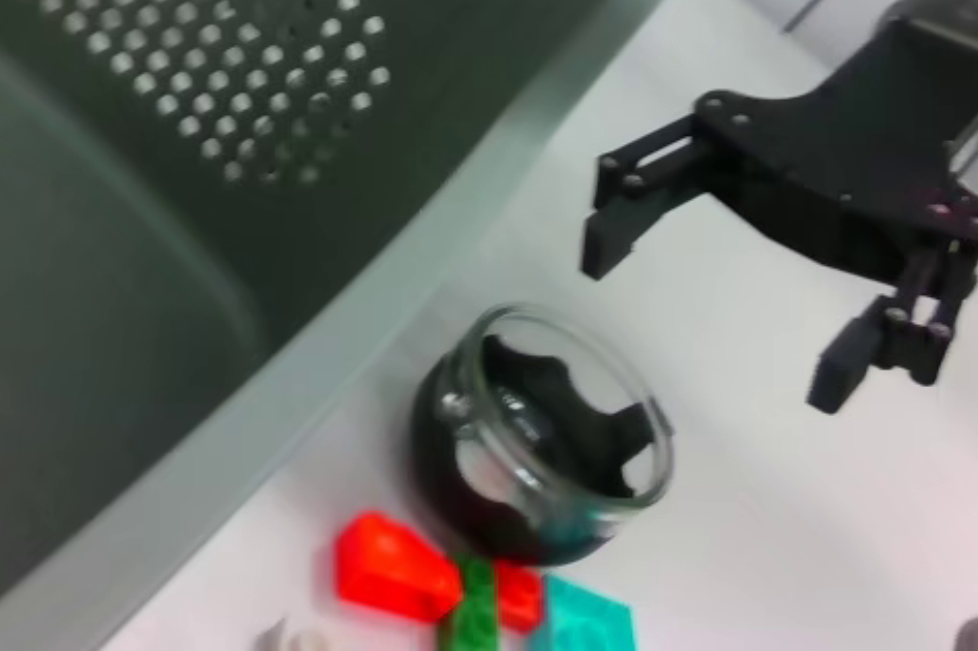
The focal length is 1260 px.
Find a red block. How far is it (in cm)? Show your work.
Position in the image: (389, 569)
Edge pixels: (335, 542), (455, 602)
Size in the image = √((455 − 335)² + (602 − 542)²) = 134 px
Real size ≈ 3.8 cm
Distance = focal length × real size / size in the image = 1260 × 3.8 / 134 = 35.7 cm
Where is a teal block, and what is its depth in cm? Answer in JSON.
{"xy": [582, 621], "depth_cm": 38.1}
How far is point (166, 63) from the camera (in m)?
0.40
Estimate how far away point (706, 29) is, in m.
0.79
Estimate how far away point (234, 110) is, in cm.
38.8
